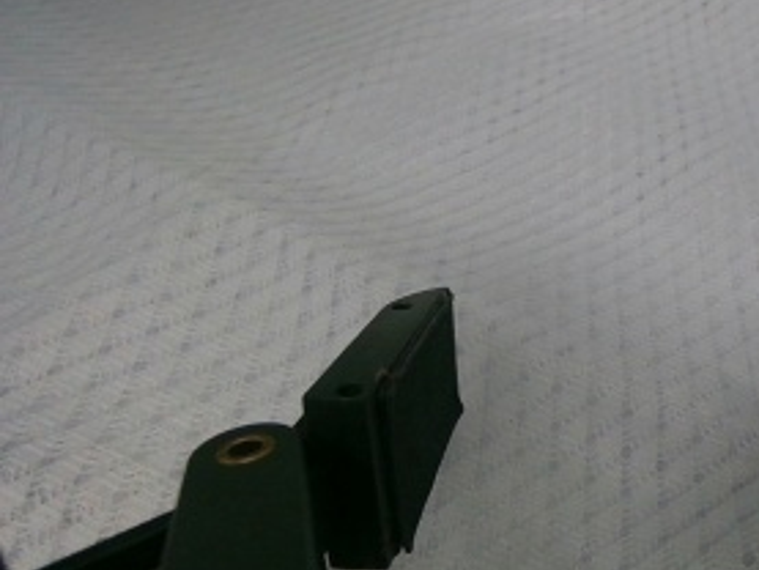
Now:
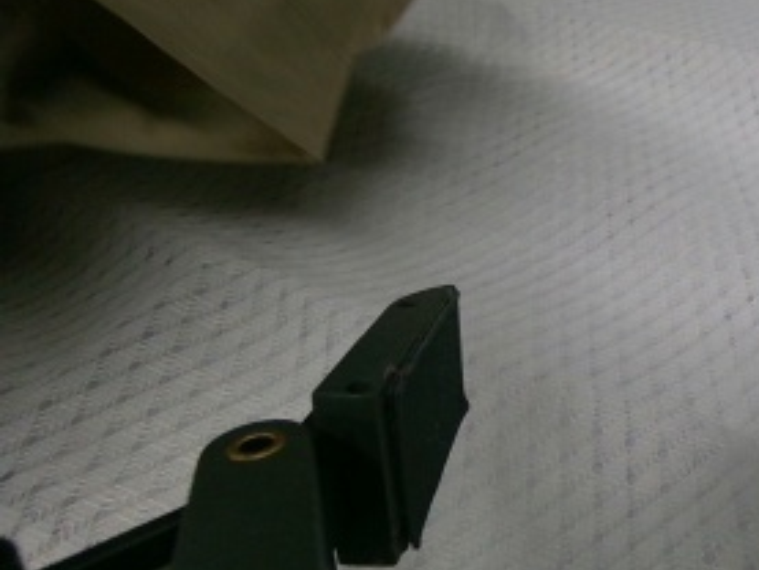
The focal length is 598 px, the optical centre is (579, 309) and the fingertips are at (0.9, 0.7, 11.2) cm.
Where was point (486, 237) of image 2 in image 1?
[504, 190]
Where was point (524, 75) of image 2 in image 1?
[547, 14]
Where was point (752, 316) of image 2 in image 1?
out of view
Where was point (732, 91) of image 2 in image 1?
out of view
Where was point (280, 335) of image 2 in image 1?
[281, 288]
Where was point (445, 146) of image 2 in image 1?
[460, 88]
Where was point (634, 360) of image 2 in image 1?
[666, 335]
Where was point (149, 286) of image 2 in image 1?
[133, 222]
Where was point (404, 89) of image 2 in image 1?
[415, 21]
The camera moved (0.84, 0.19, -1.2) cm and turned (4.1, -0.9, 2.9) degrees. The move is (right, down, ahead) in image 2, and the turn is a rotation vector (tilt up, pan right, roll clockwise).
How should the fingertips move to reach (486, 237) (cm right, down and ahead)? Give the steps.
Match in image 1: (504, 190)
Lens distortion: small
With the camera's turn undone = (504, 190) rotated by (-4.1, 0.9, -2.9) degrees = (510, 238)
Shift in x = 510 − 486 = 24 px
Pixels from centre = 510 − 579 = -69 px
Depth = (focal length × move right − pixels from centre × move ahead) / shift = (598 × 0.84 − (-69) × (-1.2)) / 24 = (502.32 − 82.8) / 24 = 419.52 / 24 = 17.5 cm
Right of the camera = (x − centre x) × depth / focal length = (486 − 579) × 17.5 / 598 = -2.7 cm
Down from the camera = (y − centre y) × depth / focal length = (237 − 309) × 17.5 / 598 = -2.1 cm
From the fingertips = (right, down, depth) − fingertips = (-2.7, -2.1, 17.5) − (0.9, 0.7, 11.2) = (-3.6, -2.8, 6.3) cm
Between the fingers? no
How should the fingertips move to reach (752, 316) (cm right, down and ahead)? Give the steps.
Match in image 1: out of view, so can't triangulate
Depth ≈ 14.7 cm
Right of the camera = (x − centre x) × depth / focal length = (752 − 579) × 14.7 / 598 = 4.3 cm
Down from the camera = (y − centre y) × depth / focal length = (316 − 309) × 14.7 / 598 = 0.2 cm
From the fingertips = (right, down, depth) − fingertips = (4.3, 0.2, 14.7) − (0.9, 0.7, 11.2) = (3.4, -0.5, 3.5) cm
Between the fingers? no
